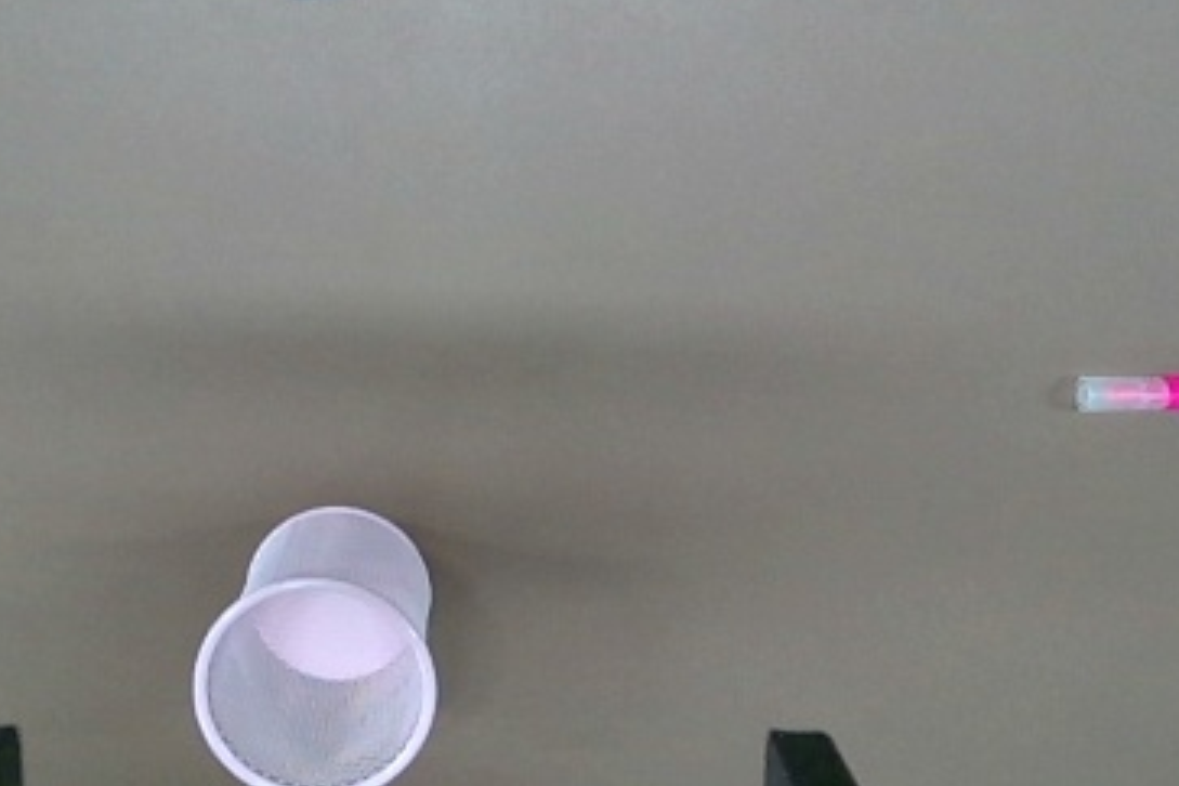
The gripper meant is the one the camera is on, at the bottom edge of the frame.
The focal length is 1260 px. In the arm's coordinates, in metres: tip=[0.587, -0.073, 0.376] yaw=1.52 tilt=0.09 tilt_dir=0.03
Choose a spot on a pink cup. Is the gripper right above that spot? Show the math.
Pink cup: pixel (313, 654)
Where the gripper would land: (448, 274)
Offset right in the picture: about -0.063 m
Offset up in the picture: about -0.166 m
Picture right, in the arm's axes = (cos(yaw), sin(yaw)) = (cos(1.52), sin(1.52)) = (0.051, 0.999)
Picture up, in the arm's axes = (-sin(yaw), cos(yaw)) = (-0.999, 0.051)
Move = offset right * picture right + offset up * picture up = -0.063 * (0.051, 0.999) + (-0.166) * (-0.999, 0.051) = (0.163, -0.071) m
New position = tip + move = (0.587, -0.073) + (0.163, -0.071) = (0.750, -0.144) m
Distance to move = sqrt(0.163^2 + (-0.071)^2) = 0.178 m
Lined up (within 0.02 m)? 0.178 >= 0.02, so no
